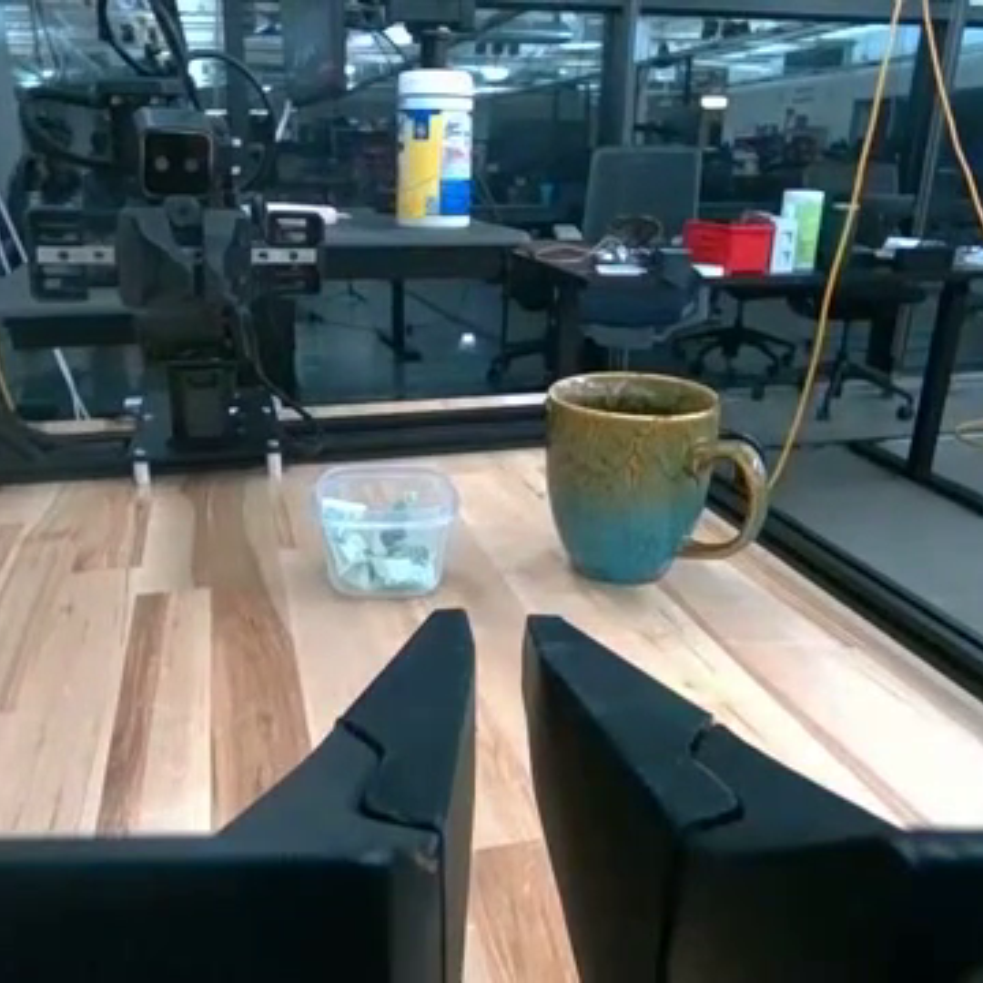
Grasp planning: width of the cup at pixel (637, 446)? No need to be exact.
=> approx. 12 centimeters
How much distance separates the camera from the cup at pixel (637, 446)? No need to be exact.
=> approx. 49 centimeters
